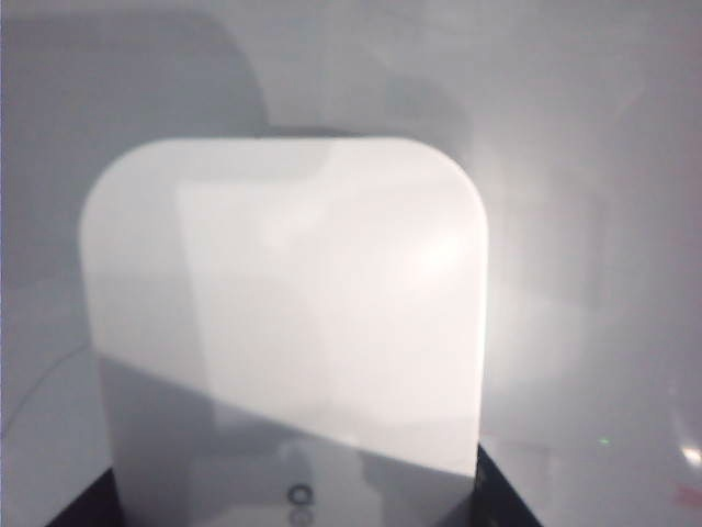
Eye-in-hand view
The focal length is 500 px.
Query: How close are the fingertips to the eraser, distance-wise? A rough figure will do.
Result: 3 cm
